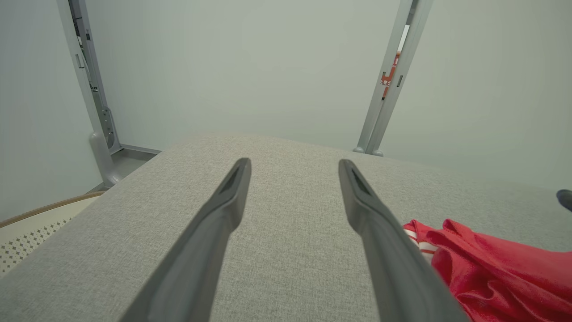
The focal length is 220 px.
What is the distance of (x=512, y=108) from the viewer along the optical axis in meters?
0.647

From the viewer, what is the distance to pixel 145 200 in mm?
280

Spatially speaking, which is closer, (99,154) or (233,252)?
(233,252)

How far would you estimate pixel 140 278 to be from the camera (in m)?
0.193

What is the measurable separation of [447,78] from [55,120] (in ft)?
3.532

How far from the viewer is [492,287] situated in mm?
159

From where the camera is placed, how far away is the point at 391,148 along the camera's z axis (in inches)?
30.36

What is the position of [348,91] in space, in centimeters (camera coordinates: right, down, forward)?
(20.1, -19.9, 70.2)

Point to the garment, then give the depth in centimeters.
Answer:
[500, 273], 16.4 centimeters

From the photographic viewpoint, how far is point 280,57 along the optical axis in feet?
2.230

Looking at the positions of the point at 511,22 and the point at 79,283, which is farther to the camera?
the point at 511,22

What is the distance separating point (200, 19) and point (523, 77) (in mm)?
977

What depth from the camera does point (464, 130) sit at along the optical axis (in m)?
0.700

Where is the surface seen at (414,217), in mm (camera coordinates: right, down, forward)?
(174, 86, 292)

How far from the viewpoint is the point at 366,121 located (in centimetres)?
74.2

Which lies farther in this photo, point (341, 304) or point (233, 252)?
point (233, 252)

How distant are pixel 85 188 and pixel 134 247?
2.005 ft

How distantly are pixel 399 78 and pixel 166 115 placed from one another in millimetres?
829
